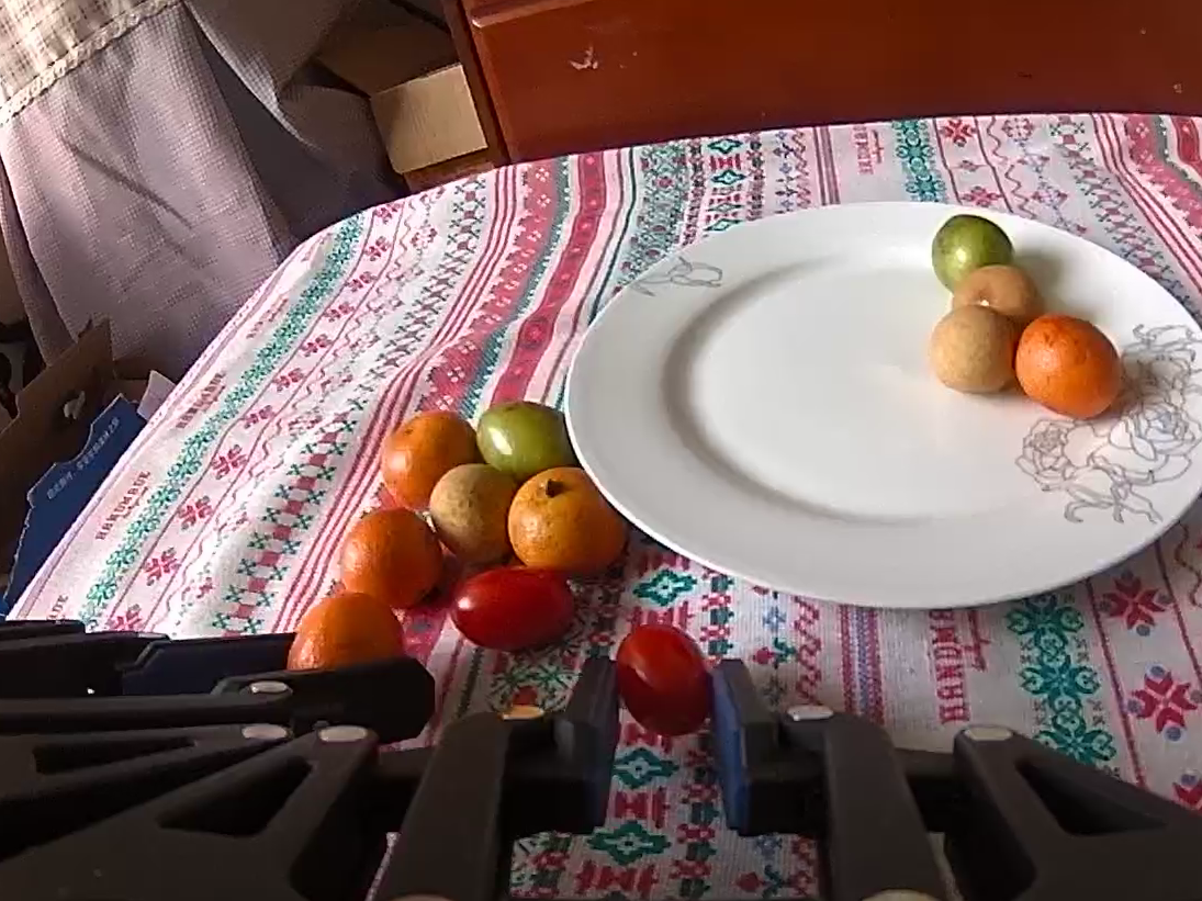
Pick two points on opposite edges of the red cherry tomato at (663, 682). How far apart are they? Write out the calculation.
Actual size ≈ 2.0 cm
Edge pixels: (656, 625), (671, 736)
Apparent size = √((671 − 656)² + (736 − 625)²) = 112 px
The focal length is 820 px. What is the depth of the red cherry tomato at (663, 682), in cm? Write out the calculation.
Distance = focal length × actual size / apparent size = 820 × 2.0 / 112 = 14.6 cm
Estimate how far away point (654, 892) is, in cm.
14.6
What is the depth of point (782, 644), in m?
0.187
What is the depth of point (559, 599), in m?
0.201
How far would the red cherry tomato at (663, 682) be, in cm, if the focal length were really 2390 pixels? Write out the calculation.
Distance = focal length × actual size / apparent size = 2390 × 2.0 / 112 = 42.7 cm
